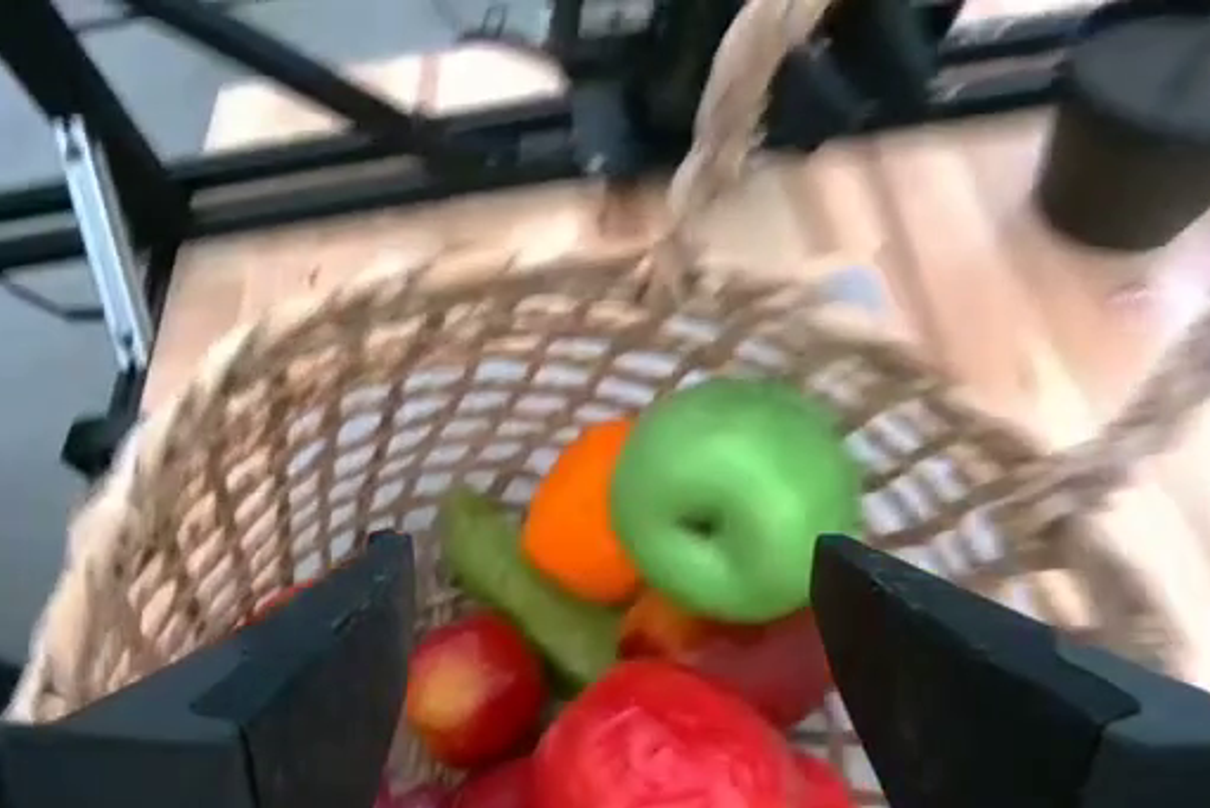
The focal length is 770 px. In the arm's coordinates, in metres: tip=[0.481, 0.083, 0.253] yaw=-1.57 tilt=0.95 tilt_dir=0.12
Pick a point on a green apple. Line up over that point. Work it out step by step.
Green apple: pixel (730, 501)
Going straight down, the gripper lands at: (665, 745)
Offset right in the image ≈ 0.024 m
Offset up in the image ≈ 0.063 m
Image right, in the arm's axes = (cos(yaw), sin(yaw)) = (cos(-1.57), sin(-1.57)) = (0.001, -1.000)
Image up, in the arm's axes = (-sin(yaw), cos(yaw)) = (1.000, 0.001)
Move = offset right × image right + offset up × image up = 0.024 × (0.001, -1.000) + 0.063 × (1.000, 0.001) = (0.063, -0.024) m
Goal = tip + move = (0.481, 0.083) + (0.063, -0.024) = (0.544, 0.059) m
Length of the move = √(0.063² + (-0.024)²) = 0.067 m
Lined up already (within 0.02 m)? 0.067 ≥ 0.02, so no
